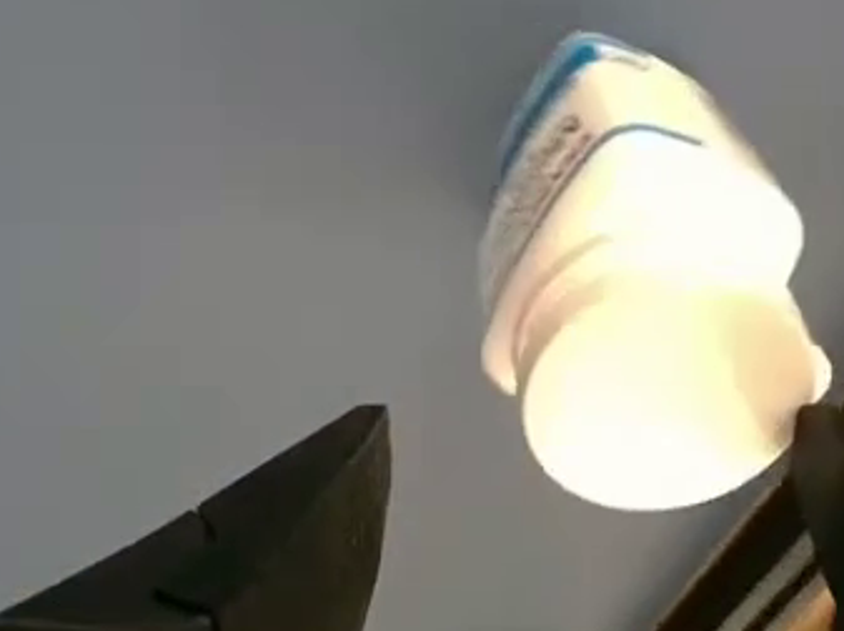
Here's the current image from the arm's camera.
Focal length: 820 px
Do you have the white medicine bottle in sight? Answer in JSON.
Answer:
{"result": true}
